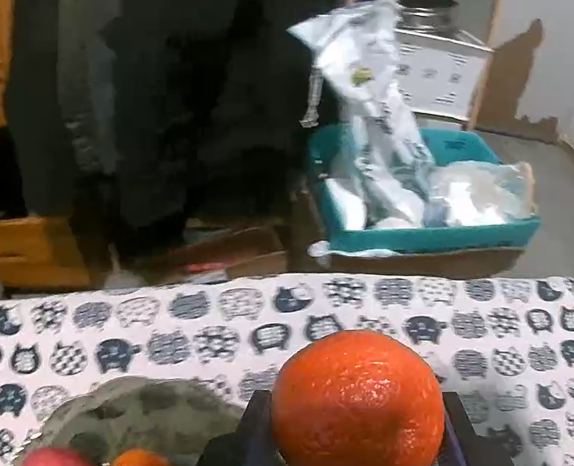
1. i need the depth for the spot at (246, 306)
Its depth is about 40.0 centimeters.
2. Range to the spot at (175, 361)?
I'd say 36.1 centimeters.
3. How far is the spot at (171, 213) from where the picture was taken?
Depth: 59.5 centimeters.
4. i need the depth for the spot at (14, 396)
32.5 centimeters from the camera.
5. Between the spot at (220, 149) and the spot at (273, 445), what's closest to the camera?
The spot at (273, 445).
6. Work out how far the spot at (334, 2) is from the camera's viewpoint.
Roughly 59.6 centimeters from the viewpoint.
